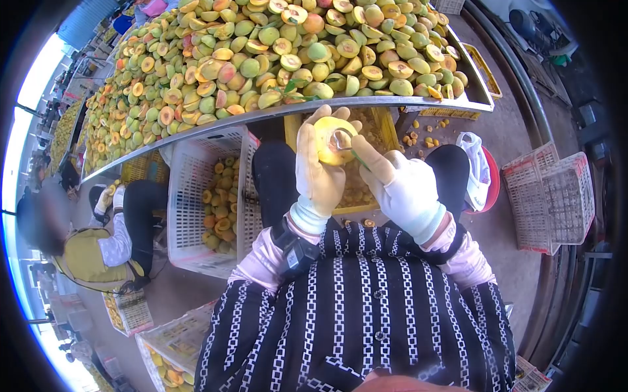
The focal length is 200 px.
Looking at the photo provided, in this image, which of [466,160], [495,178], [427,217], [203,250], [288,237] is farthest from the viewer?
[203,250]

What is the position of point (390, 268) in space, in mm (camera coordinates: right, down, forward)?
(104, 98, 246)

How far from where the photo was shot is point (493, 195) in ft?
1.746

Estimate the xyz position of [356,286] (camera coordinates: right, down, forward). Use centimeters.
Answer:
(5.2, 11.0, 22.4)

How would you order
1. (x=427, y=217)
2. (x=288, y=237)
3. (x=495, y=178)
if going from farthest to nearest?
(x=495, y=178) → (x=288, y=237) → (x=427, y=217)

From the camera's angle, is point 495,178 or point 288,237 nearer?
point 288,237

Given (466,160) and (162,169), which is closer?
(466,160)

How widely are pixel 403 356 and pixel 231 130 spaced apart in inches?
31.11

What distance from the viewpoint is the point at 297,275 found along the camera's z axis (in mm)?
262

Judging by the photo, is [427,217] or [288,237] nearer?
[427,217]

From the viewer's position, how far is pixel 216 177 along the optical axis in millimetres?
937

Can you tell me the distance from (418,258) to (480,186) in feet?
1.500

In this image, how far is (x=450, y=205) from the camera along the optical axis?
0.382 metres

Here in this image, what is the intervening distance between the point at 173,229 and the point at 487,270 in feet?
3.166

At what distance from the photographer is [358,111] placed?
84.1cm

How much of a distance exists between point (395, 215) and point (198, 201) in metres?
0.913

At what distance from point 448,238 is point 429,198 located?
63 mm

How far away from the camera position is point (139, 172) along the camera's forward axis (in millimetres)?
988

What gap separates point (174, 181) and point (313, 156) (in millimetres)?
725

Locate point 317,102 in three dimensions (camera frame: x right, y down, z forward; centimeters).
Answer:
(0.8, -22.4, 44.6)

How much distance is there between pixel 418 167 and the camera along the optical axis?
0.762ft

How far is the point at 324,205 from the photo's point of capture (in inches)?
10.56

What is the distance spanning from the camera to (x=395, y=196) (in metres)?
0.226
